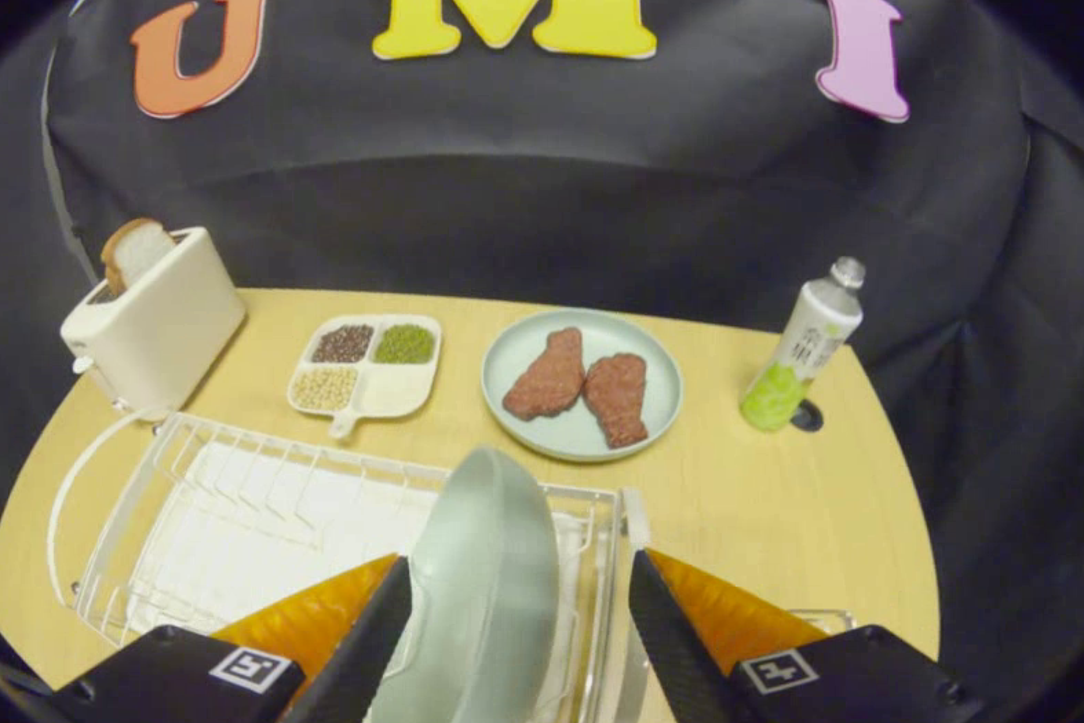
[request] Quick one: in the image, is the plate located at (566, 437) right of the dish rack located at (248, 512) or left of it?
[reply] right
[request] In this wrist-camera shot, is the white toaster to the right or the left of the plate located at (566, 437)?
[reply] left
[request] what's the camera-frame offset from the small white bottle located at (829, 313) to the dish rack located at (248, 512) (left/right, up/down, forward/back)?
[reply] left by 20.0in, then down by 8.0in, then forward by 1.0in
